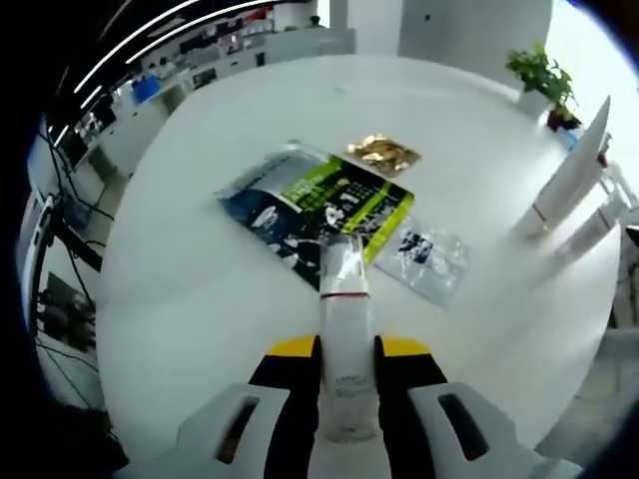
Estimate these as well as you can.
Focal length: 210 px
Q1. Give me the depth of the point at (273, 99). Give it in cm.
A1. 32.3 centimeters

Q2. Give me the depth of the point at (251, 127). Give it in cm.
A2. 26.0 centimeters

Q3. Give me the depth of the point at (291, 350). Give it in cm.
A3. 8.7 centimeters

